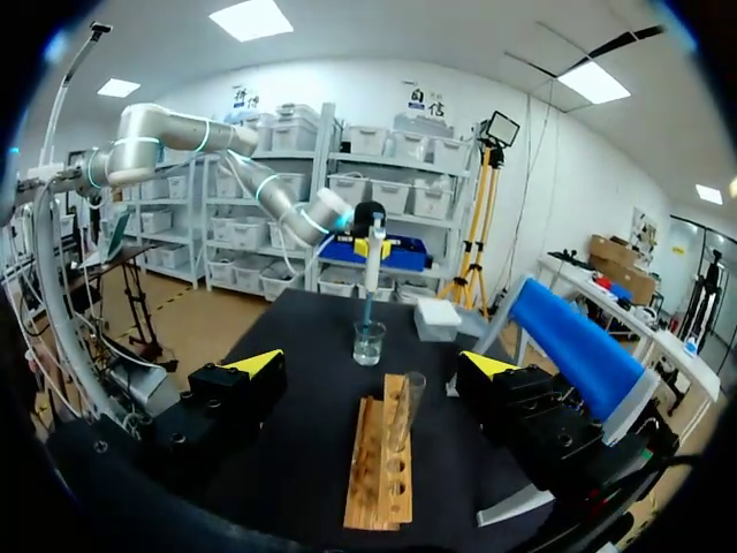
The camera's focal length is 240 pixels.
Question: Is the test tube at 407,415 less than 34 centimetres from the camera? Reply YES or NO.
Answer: YES

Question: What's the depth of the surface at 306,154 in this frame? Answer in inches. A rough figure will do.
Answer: Close to 67 inches.

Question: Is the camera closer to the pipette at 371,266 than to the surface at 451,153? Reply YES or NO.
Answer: YES

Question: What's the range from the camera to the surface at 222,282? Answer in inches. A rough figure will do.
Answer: I'd estimate 81 inches.

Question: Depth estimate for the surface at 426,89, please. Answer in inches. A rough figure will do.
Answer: The camera is 75 inches from the surface at 426,89.

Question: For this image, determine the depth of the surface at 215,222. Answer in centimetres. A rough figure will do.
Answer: 194 centimetres.

